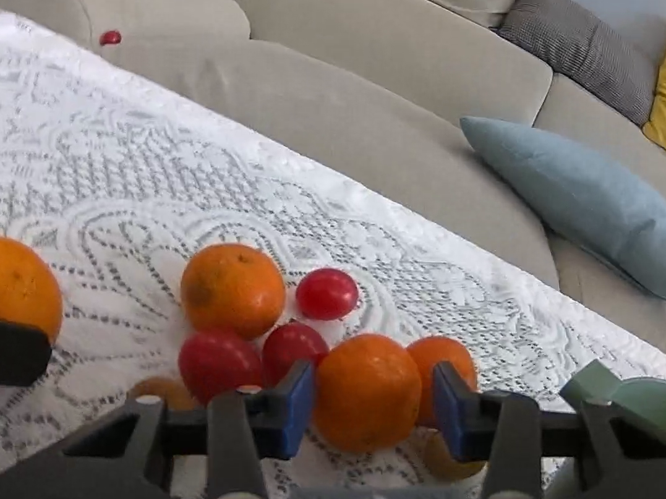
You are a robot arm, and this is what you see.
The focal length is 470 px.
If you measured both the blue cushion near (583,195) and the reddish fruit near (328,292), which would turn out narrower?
the reddish fruit
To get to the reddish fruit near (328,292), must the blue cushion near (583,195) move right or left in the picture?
left
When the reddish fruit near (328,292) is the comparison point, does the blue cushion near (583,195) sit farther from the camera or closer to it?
farther
